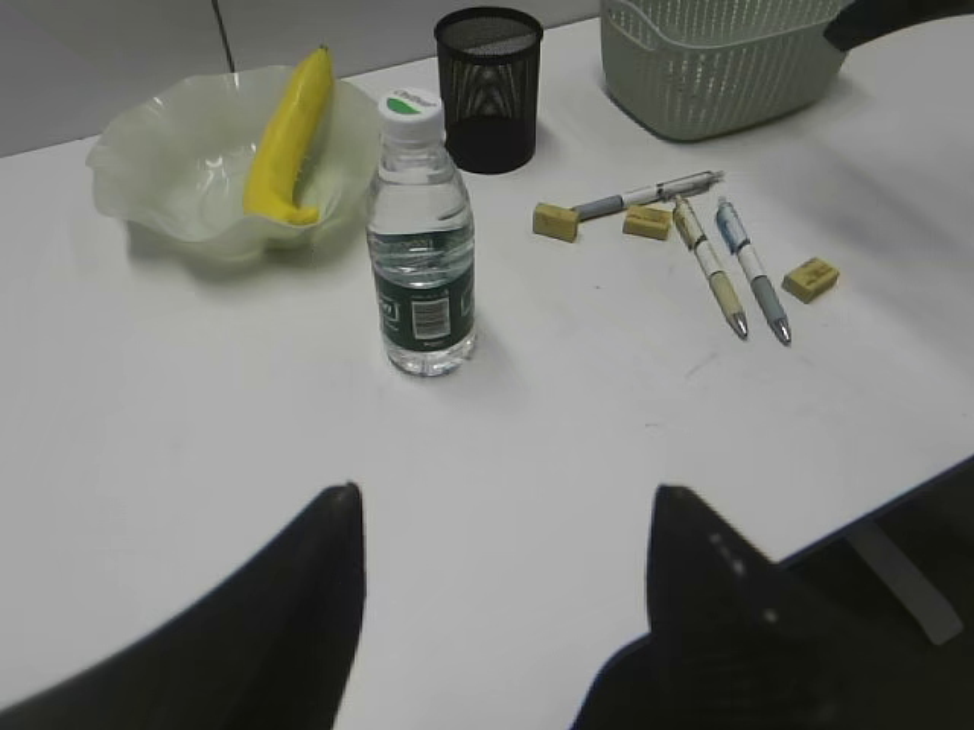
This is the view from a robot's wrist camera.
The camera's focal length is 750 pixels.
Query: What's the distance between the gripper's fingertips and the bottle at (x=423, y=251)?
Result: 27.9 centimeters
